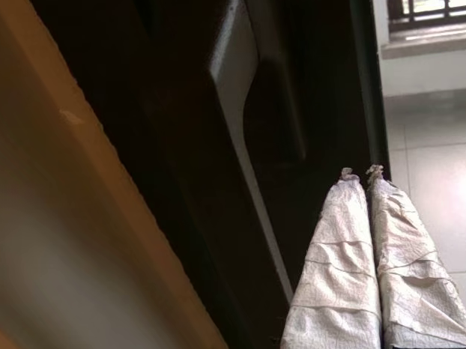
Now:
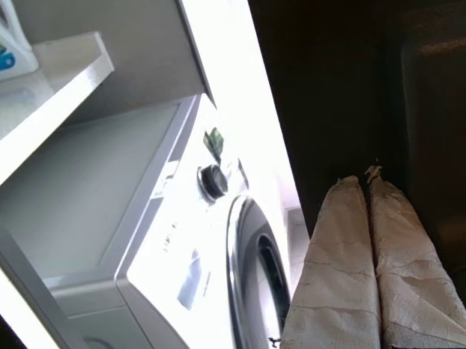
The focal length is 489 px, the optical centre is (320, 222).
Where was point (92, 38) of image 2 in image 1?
out of view
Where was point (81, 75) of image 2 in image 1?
out of view
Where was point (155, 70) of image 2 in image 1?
out of view
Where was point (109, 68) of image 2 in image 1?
out of view
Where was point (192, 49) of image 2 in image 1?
out of view
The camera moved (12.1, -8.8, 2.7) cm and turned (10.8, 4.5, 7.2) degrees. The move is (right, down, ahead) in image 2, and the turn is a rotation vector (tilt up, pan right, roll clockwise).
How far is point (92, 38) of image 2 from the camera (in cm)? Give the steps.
Match in image 1: out of view, so can't triangulate
Depth by eye ≈ 106.2 cm
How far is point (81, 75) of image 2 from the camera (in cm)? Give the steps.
Match in image 1: out of view, so can't triangulate
Depth by eye ≈ 97.4 cm
